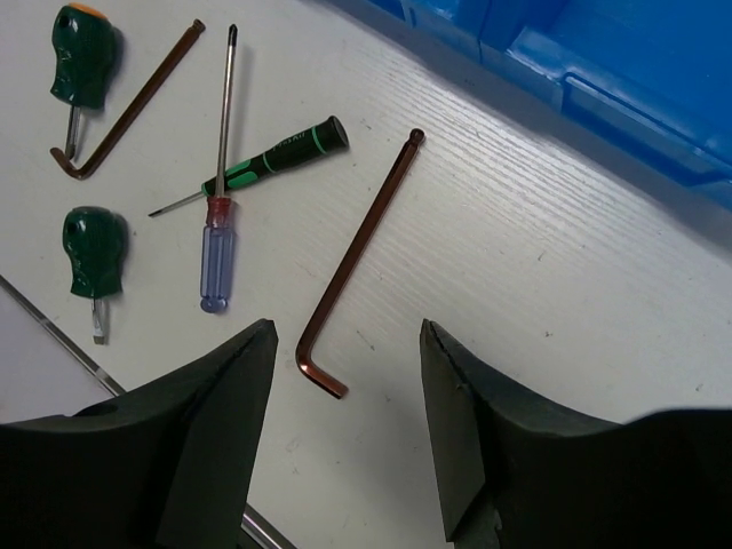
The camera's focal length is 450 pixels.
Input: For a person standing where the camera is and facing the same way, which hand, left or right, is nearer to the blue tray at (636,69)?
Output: right
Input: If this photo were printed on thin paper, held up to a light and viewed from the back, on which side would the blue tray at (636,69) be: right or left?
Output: left
